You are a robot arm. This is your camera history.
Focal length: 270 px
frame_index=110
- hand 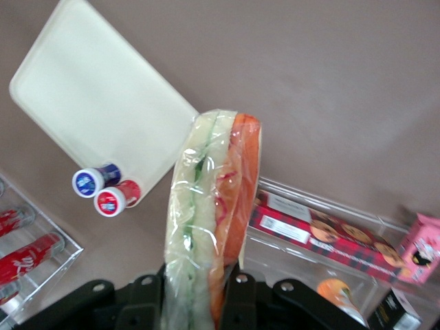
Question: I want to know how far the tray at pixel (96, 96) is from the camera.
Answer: 21.6 inches from the camera.

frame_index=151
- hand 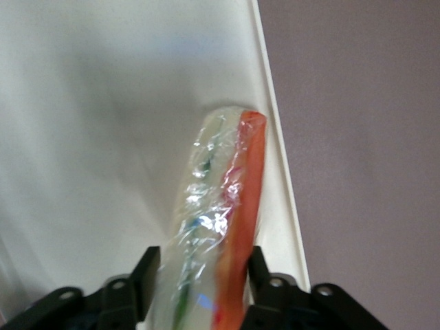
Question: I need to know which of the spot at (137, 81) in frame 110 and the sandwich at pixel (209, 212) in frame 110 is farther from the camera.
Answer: The spot at (137, 81) in frame 110 is farther.

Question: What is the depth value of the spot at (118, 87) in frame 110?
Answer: Looks like 21.1 inches.

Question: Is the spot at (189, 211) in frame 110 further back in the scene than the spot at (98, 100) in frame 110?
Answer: No

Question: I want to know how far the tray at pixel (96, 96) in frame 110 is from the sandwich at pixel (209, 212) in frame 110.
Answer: I'd say 20.1 inches.

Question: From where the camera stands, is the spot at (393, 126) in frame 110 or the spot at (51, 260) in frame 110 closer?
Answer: It looks like the spot at (393, 126) in frame 110 is nearer.

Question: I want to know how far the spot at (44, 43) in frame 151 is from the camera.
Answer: Roughly 7.4 inches.

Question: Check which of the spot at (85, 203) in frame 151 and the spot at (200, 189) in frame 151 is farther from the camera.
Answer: That would be the spot at (85, 203) in frame 151.

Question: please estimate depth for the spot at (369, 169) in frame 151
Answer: Roughly 7.8 inches.

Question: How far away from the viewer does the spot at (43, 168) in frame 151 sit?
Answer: Roughly 8.3 inches from the viewpoint.

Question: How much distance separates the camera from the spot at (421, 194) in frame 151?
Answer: Approximately 7.9 inches.

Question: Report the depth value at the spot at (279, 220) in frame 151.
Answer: That's 8.3 inches.

